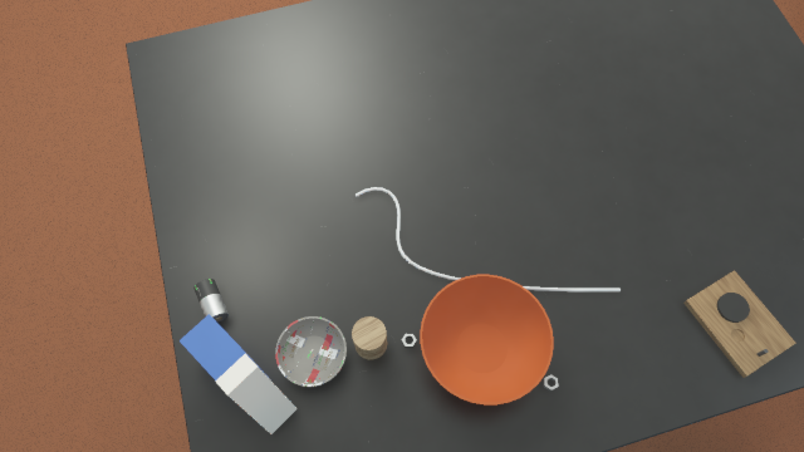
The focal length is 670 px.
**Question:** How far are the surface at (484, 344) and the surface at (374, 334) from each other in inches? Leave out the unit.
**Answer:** 6.7

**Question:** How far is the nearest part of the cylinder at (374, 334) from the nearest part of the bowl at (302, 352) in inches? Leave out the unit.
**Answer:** 0.4

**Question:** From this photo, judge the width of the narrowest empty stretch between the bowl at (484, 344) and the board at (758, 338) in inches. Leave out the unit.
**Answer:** 9.2

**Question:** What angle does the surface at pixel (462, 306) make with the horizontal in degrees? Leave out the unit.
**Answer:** 43

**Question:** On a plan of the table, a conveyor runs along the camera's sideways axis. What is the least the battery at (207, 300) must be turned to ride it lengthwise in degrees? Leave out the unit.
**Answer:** 63

